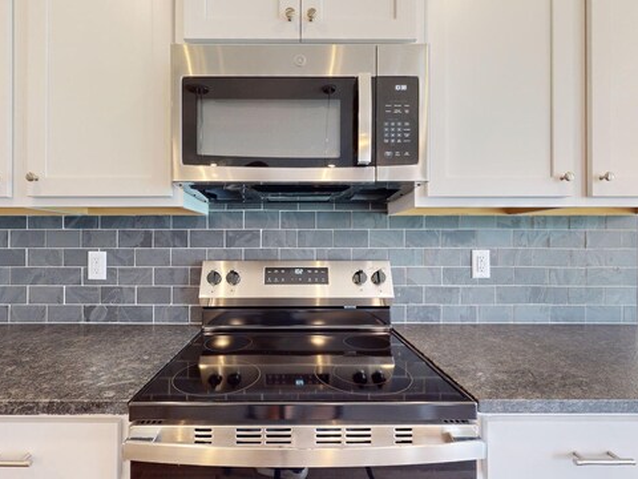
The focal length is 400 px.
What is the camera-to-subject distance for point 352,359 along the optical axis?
119 centimetres

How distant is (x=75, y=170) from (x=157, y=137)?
0.90ft

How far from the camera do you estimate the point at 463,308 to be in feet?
5.32

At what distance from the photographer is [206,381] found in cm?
96

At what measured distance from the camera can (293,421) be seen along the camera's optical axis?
0.83 m

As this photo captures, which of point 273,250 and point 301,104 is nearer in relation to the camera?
point 301,104

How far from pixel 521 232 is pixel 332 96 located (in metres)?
0.97

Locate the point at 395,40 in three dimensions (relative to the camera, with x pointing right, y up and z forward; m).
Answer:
(0.23, 0.60, 1.22)

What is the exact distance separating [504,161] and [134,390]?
1.20 metres

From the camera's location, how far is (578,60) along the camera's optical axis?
4.24 feet

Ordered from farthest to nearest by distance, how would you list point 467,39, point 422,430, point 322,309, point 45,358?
point 322,309, point 467,39, point 45,358, point 422,430

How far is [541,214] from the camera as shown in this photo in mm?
1618

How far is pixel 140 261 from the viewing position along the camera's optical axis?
1.54 meters

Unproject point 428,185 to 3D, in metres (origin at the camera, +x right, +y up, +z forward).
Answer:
(0.33, 0.17, 1.26)

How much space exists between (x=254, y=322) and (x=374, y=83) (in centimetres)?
92

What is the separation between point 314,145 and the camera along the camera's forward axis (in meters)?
1.17

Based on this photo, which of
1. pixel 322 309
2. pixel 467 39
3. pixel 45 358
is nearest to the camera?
pixel 45 358

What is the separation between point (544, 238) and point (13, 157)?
1.90m

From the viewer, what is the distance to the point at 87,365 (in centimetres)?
102

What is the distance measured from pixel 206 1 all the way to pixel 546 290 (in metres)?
1.59

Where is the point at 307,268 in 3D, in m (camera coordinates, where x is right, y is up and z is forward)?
(-0.05, -0.11, 1.53)

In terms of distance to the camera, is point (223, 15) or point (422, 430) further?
point (223, 15)

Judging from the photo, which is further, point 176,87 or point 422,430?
point 176,87
